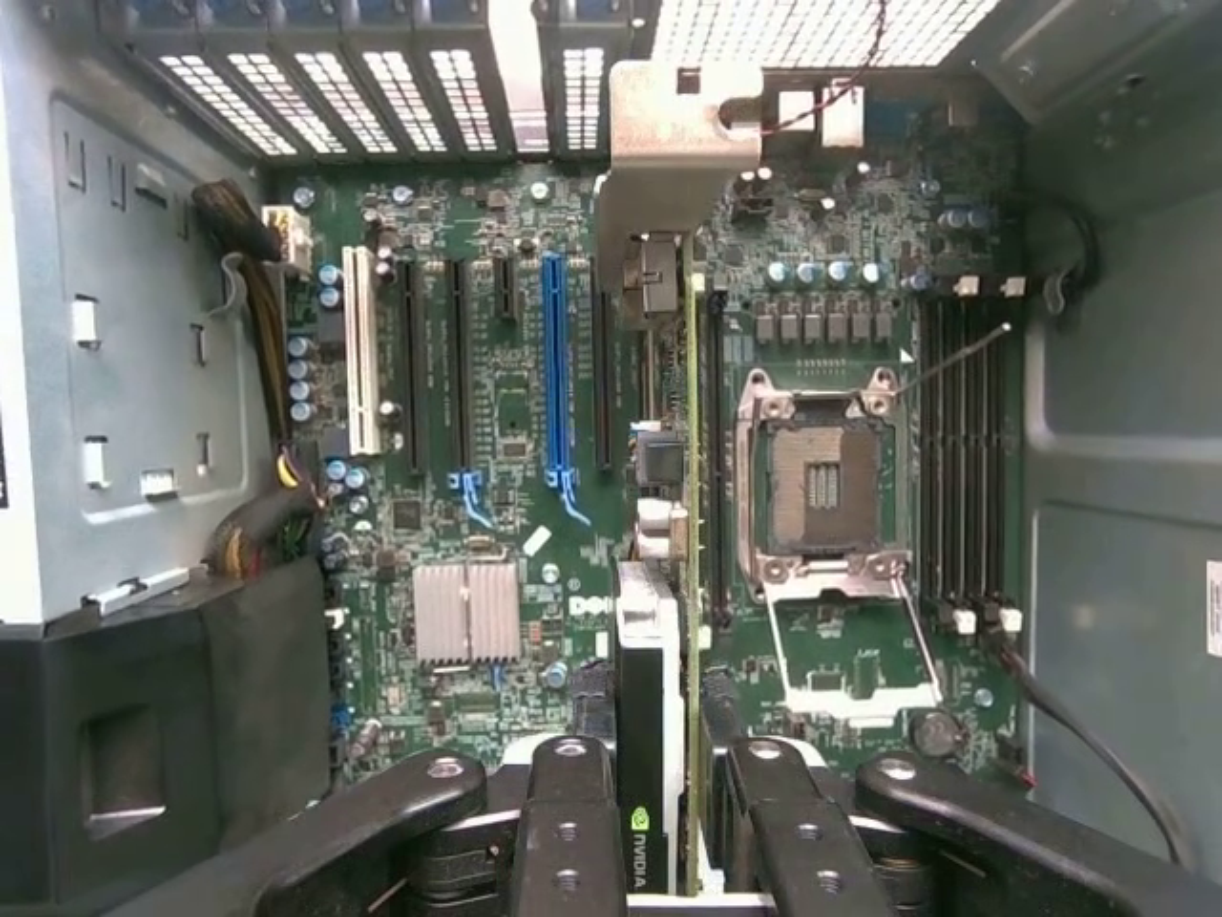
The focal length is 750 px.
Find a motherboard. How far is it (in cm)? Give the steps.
Position in the image: (499, 428)
Edge pixels: (317, 450), (1015, 437)
Size in the image = sqrt((1015 - 317)^2 + (450 - 437)^2) = 698 px
Physical size: about 30.7 cm
Depth = focal length * physical size / size in the image = 750 * 30.7 / 698 = 33.0 cm
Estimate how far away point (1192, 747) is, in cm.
24.7
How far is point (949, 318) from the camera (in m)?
0.327
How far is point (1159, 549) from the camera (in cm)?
26.0
